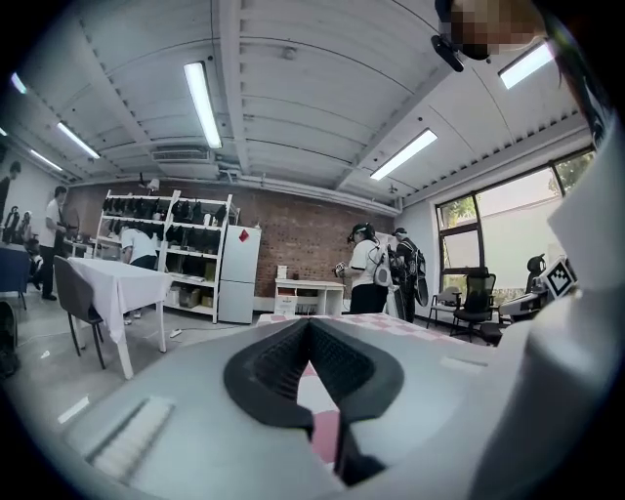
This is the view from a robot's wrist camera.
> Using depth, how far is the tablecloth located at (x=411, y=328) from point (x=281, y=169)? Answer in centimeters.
314.4cm
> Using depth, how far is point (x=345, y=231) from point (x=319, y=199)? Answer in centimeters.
93.0cm
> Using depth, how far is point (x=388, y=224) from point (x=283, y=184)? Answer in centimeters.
289.0cm
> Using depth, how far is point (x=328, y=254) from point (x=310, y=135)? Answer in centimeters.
223.7cm
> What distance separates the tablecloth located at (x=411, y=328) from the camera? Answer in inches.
19.3in
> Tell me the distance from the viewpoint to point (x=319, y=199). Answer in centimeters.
321.7cm
